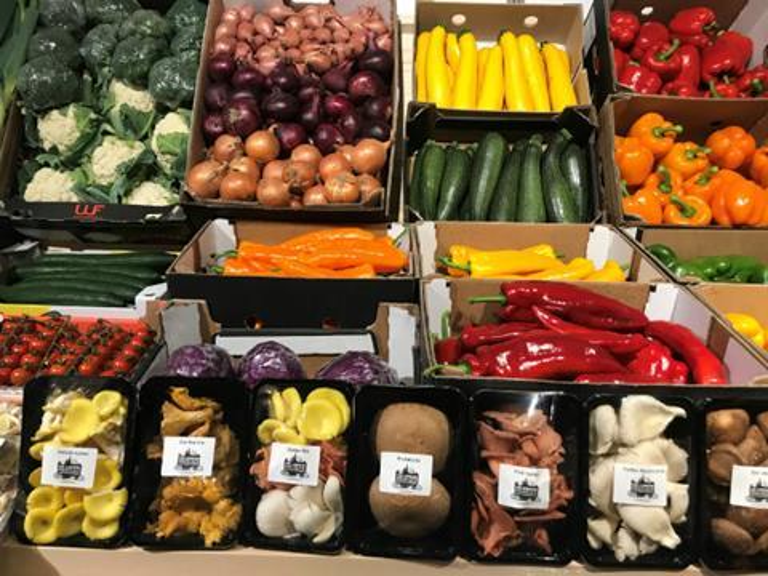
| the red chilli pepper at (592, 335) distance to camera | 1.27 m |
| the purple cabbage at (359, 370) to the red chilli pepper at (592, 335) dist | 0.37 m |
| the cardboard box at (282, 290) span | 0.41 m |
